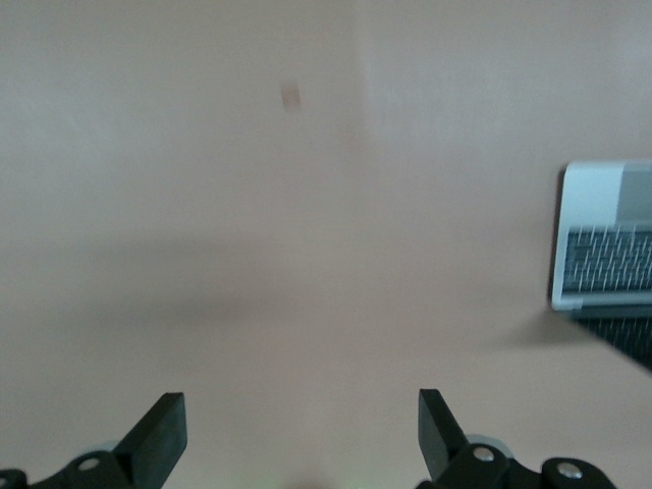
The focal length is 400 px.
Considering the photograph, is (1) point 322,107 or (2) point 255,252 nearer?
(1) point 322,107

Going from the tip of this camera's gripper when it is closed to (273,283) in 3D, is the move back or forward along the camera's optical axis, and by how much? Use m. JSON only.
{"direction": "forward", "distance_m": 0.411}

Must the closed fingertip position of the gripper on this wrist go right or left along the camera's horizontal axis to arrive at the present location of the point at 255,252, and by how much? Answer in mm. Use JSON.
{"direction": "left", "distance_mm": 95}

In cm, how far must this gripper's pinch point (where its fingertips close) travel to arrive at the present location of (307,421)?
50.9

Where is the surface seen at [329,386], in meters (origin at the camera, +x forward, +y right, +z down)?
(0.614, 0.001, 0.214)

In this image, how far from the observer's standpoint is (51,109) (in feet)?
1.692

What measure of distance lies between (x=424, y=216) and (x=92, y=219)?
0.467 meters

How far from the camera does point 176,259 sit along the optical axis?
564 millimetres

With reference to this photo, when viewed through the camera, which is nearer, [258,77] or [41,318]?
[258,77]

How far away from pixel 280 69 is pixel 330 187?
0.547ft

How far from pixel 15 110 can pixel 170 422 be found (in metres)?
0.574

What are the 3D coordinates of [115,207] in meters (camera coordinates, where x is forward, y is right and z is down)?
(0.545, -0.297, -0.058)

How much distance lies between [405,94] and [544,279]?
0.340 m

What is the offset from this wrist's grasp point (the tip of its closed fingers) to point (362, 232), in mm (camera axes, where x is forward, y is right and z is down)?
(399, 57, -85)

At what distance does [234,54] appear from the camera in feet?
1.665

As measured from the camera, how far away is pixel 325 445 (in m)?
0.637

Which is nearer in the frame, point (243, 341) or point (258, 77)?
point (258, 77)

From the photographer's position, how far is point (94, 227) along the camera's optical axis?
0.550m

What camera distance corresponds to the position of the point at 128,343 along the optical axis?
23.20 inches

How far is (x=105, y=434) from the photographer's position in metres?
0.621

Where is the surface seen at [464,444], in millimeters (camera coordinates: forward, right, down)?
(113, 39, 57)

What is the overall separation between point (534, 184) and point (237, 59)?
1.442 ft

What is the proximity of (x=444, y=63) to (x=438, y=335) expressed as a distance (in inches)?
15.19

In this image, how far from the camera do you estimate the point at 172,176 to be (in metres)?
0.539

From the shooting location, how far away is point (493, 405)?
0.630 meters
